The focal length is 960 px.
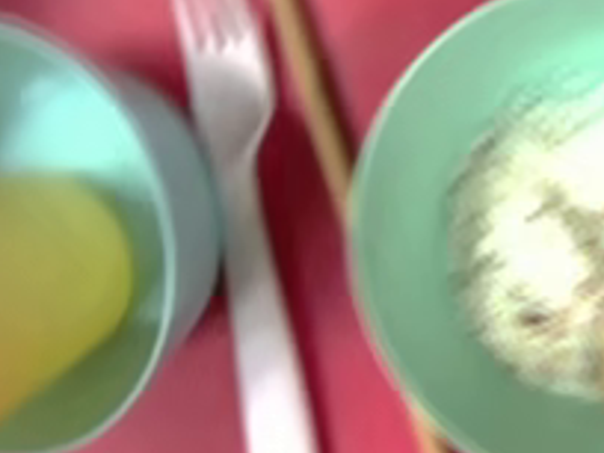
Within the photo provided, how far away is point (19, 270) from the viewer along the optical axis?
250 millimetres

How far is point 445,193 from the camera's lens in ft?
0.778

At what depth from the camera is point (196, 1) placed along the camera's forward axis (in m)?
0.284

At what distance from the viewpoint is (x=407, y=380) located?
9.09 inches

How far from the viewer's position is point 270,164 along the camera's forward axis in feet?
0.939

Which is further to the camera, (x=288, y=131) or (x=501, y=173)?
(x=288, y=131)

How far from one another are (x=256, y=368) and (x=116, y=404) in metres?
0.042

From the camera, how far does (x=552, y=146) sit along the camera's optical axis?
0.767 ft

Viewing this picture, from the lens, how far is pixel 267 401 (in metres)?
0.293

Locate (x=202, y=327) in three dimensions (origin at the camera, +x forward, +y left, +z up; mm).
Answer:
(307, 28, -30)

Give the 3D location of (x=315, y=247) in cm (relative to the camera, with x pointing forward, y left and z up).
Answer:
(28.5, -0.5, -0.6)

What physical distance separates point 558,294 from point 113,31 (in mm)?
156

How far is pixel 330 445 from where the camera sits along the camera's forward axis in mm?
296

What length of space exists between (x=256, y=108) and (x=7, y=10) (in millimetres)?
92

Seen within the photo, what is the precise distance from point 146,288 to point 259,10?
0.288 ft

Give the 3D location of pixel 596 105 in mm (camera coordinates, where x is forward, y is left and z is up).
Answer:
(228, -73, 30)

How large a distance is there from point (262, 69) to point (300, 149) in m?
0.025

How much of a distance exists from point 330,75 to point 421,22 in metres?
0.031

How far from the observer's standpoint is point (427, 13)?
0.845 ft
